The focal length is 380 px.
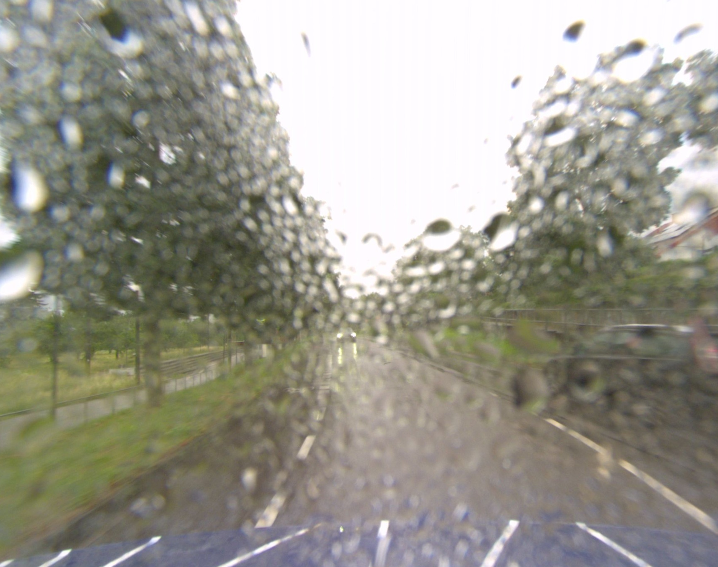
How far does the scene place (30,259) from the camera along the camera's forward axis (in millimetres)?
6879

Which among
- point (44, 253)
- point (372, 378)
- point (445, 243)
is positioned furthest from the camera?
point (445, 243)

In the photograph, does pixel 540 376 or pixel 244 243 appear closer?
pixel 244 243

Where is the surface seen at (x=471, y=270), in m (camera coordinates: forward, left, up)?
(52.17, -15.76, 1.67)

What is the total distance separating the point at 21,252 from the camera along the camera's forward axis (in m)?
6.83

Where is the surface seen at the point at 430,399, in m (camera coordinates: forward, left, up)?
(8.13, -1.61, -2.56)

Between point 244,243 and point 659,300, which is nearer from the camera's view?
point 244,243

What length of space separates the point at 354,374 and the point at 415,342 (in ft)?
61.8

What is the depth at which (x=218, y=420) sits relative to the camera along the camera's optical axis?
6.27 m

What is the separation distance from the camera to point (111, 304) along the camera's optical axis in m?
7.09

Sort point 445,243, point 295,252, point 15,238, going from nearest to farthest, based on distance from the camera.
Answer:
1. point 15,238
2. point 295,252
3. point 445,243

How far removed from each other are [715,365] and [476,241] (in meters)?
50.1

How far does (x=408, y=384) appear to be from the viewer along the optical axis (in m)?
10.3

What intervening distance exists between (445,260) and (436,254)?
1.59 metres

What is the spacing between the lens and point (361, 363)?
16.2 m

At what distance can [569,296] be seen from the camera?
1814 cm

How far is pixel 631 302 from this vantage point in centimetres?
1303

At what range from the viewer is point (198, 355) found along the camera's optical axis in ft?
226

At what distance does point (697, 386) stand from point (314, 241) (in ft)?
54.6

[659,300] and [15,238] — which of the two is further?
[659,300]

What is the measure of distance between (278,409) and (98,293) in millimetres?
3808

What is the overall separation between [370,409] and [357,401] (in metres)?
1.20

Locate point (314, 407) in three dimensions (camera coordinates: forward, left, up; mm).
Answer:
(7981, 913, -2639)
